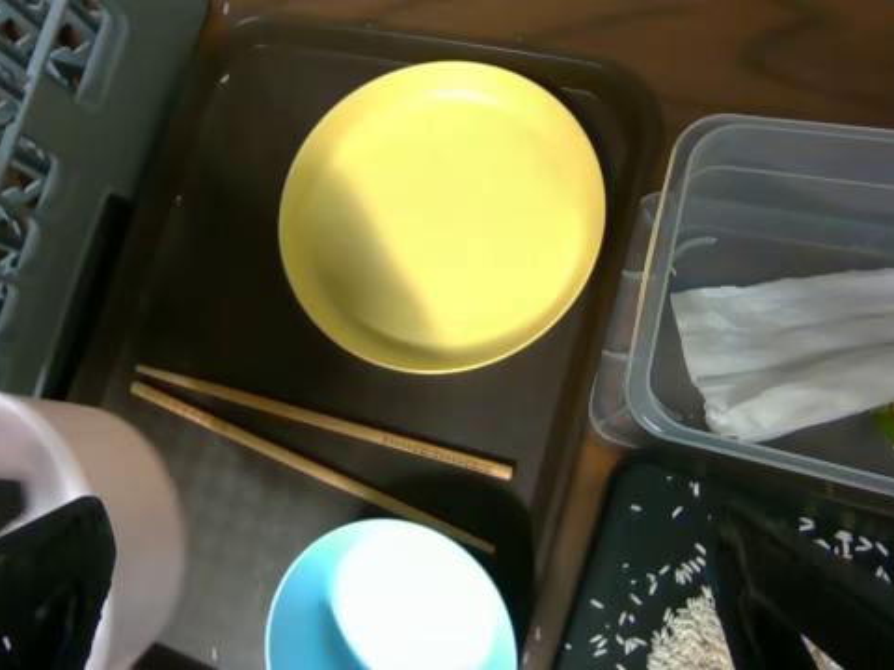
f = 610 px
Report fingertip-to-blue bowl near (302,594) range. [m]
around 0.244m
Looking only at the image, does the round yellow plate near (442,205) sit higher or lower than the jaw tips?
higher
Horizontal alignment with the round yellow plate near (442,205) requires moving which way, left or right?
right
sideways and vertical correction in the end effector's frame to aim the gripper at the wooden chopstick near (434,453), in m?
0.017m to the right and 0.130m down
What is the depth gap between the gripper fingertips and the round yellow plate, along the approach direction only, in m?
around 0.289m
